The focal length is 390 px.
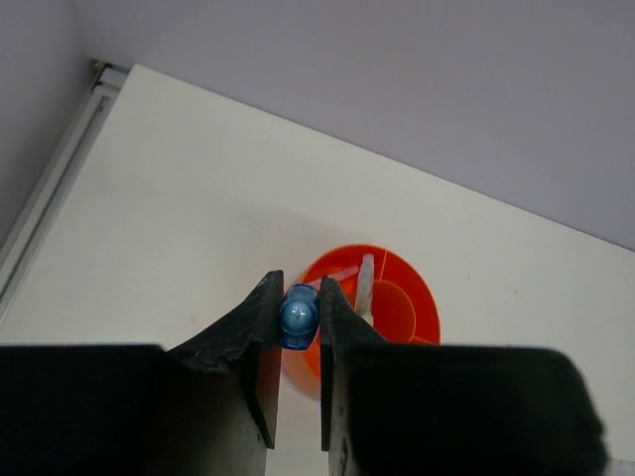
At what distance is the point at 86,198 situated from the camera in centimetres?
39.9

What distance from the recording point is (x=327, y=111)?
0.502 meters

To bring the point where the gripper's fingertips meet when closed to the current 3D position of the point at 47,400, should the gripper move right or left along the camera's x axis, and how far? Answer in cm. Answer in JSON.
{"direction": "left", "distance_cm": 1.6}

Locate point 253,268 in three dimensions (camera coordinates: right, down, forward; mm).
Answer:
(-71, 30, 434)

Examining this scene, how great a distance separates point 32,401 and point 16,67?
1.413 feet

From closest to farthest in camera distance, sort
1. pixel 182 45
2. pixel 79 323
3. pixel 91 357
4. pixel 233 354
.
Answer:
1. pixel 91 357
2. pixel 233 354
3. pixel 79 323
4. pixel 182 45

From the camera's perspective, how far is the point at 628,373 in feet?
1.887

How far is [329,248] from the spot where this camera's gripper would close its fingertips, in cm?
32.8

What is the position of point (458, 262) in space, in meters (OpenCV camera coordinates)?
(0.196, 0.029, 0.539)

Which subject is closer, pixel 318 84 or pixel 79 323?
pixel 79 323

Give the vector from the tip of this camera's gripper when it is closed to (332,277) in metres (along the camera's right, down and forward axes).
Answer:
(0.021, 0.017, 0.220)

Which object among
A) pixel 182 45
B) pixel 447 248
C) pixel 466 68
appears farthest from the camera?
pixel 447 248

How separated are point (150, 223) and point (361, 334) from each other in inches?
14.81

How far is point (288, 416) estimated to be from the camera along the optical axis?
0.390m

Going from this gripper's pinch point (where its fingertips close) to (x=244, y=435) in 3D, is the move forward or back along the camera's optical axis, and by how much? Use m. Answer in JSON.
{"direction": "back", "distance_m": 0.082}

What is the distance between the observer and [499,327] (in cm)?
52.2

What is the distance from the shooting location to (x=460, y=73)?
420mm

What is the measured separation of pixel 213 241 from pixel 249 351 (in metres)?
0.367

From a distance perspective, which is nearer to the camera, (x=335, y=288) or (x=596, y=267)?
(x=335, y=288)

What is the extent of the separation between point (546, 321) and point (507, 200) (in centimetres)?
19.1

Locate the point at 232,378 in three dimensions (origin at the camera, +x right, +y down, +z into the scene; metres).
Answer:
(-0.013, 0.020, 0.058)

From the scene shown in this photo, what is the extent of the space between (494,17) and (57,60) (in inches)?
17.39

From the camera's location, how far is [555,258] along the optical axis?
2.006ft

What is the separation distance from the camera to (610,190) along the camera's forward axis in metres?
0.553

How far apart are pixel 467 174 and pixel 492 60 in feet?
0.638

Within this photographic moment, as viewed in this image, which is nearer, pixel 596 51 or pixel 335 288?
pixel 335 288

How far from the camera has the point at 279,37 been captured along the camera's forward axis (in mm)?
415
